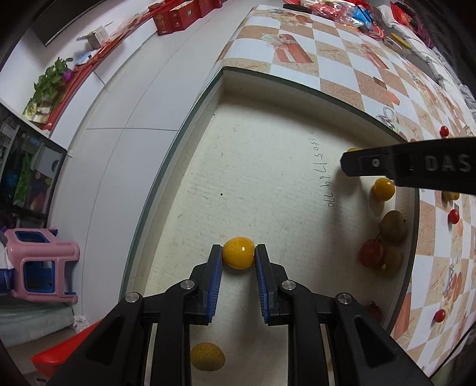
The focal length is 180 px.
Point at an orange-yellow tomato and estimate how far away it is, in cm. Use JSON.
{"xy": [239, 257], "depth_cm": 11.0}
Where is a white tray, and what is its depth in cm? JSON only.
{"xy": [262, 178], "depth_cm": 14.2}
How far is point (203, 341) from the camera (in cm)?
11.5
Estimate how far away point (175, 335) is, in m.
0.046
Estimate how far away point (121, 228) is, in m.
0.721
